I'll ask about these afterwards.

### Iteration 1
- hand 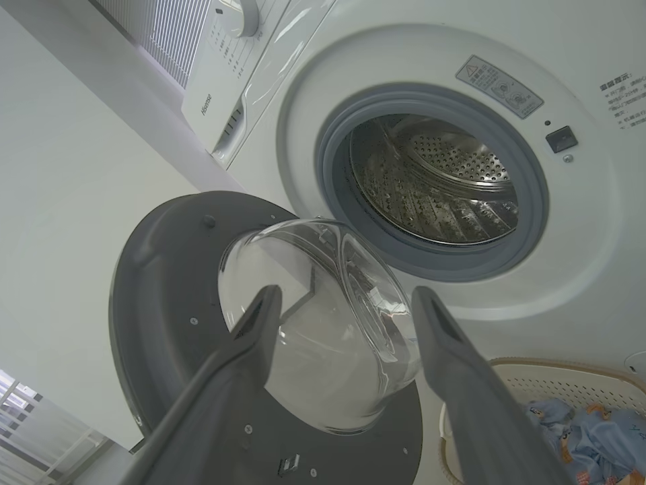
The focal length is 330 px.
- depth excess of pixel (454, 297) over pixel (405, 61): 240 millimetres.

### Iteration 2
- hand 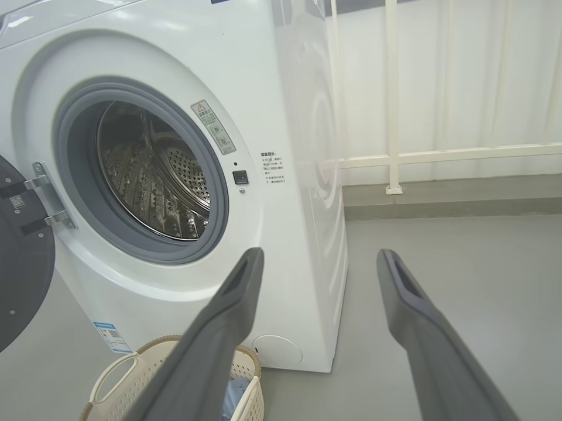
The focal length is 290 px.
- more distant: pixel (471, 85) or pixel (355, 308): Pixel (471, 85).
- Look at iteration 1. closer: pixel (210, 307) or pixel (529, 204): Pixel (210, 307).

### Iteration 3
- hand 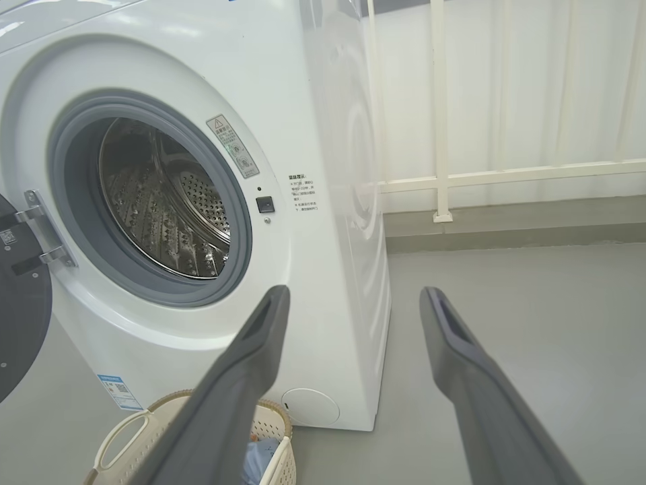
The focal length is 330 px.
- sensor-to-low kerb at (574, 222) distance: 998 millimetres.
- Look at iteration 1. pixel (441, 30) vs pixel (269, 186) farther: Pixel (269, 186).
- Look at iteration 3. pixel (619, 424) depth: 509 millimetres.
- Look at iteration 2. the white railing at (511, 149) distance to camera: 971 millimetres.
